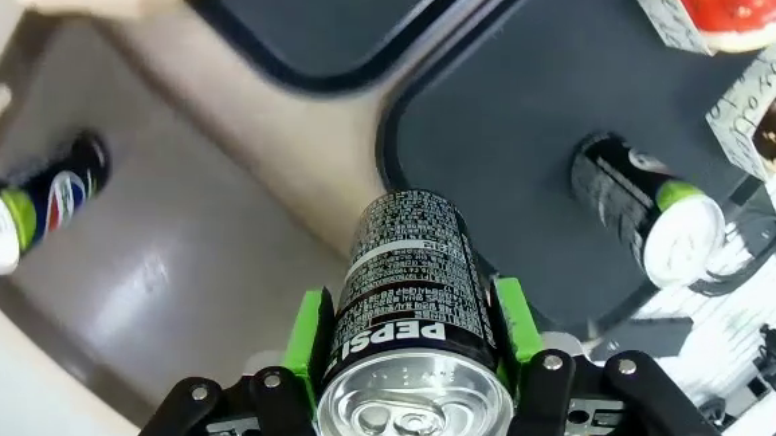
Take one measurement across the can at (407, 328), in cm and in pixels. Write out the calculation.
Actual size ≈ 4.7 cm
Edges: (333, 334), (489, 323)
Size in pixels = √((489 − 333)² + (334 − 323)²) = 156 px
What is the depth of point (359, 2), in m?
0.282
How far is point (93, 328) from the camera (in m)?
0.358
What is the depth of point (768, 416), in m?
0.609
